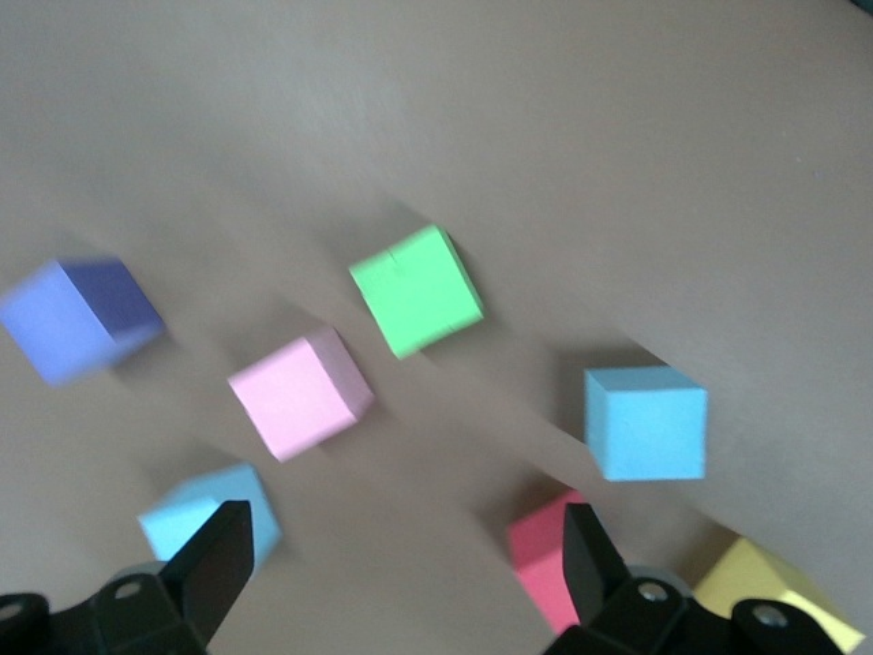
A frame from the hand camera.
> What's the camera depth reading for the green cube at x=419, y=294?
[A] 32.4 centimeters [B] 15.8 centimeters
[A] 32.4 centimeters
> Current distance from fingertips to the pink cube at x=304, y=392?
[A] 29.1 centimeters [B] 19.5 centimeters
[B] 19.5 centimeters
> Align with the yellow block: left or right?
[A] right [B] left
[A] right
